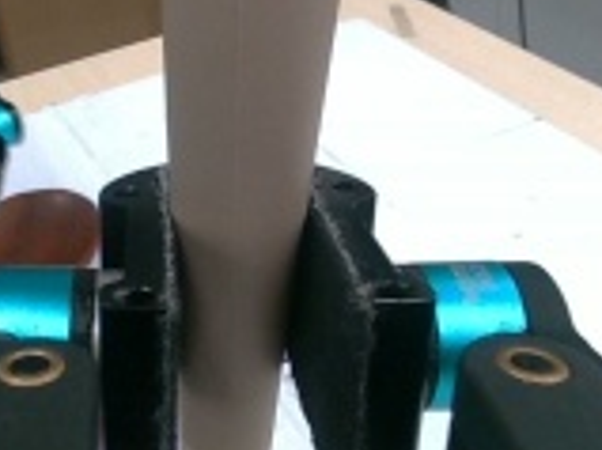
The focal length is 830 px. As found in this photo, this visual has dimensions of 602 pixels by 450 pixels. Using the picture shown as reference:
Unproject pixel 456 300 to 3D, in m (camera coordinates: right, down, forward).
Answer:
(0.014, 0.007, 0.081)

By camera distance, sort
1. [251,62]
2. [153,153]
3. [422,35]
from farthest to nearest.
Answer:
[422,35], [153,153], [251,62]

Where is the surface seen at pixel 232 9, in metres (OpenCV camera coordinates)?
(-0.006, -0.019, 0.073)

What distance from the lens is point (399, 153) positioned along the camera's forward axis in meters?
0.523

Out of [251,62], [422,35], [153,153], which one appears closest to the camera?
[251,62]

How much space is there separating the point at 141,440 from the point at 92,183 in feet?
1.441

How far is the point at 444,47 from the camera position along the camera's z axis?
678 mm

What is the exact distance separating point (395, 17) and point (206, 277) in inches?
26.23

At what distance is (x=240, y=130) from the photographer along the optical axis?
0.262 ft

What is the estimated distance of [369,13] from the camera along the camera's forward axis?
0.732 meters

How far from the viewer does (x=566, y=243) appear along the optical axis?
1.487ft

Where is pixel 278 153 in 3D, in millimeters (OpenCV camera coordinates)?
(-3, -7, 83)

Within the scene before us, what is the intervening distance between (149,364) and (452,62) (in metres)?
0.607

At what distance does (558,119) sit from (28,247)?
35.9cm

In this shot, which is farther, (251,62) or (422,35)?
(422,35)

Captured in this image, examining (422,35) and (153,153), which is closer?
(153,153)

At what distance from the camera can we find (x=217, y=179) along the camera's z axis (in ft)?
0.274

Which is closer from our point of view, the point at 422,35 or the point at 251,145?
the point at 251,145

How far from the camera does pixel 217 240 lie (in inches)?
3.49

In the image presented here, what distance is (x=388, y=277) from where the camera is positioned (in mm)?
81

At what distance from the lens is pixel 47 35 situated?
190.7 centimetres

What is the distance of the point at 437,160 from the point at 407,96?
0.259 ft

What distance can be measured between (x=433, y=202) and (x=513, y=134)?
8.9 cm
